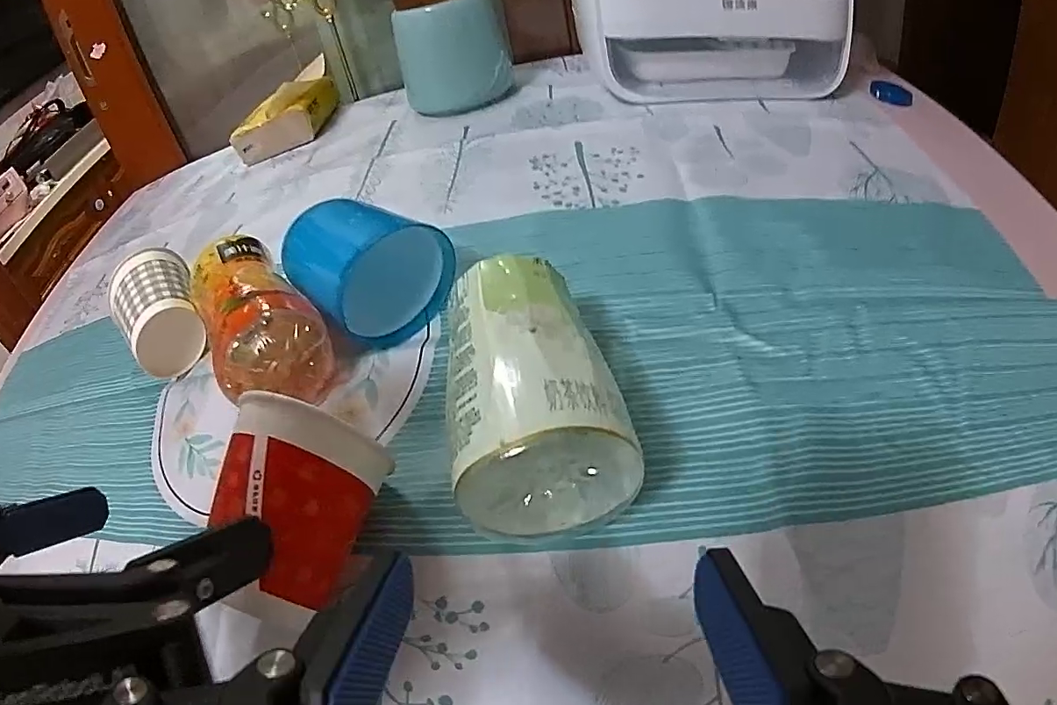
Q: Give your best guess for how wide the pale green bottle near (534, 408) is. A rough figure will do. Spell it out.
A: Six centimetres.
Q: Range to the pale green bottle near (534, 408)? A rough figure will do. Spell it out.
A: Sixteen centimetres.
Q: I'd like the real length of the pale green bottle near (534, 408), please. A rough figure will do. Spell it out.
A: Eleven centimetres.
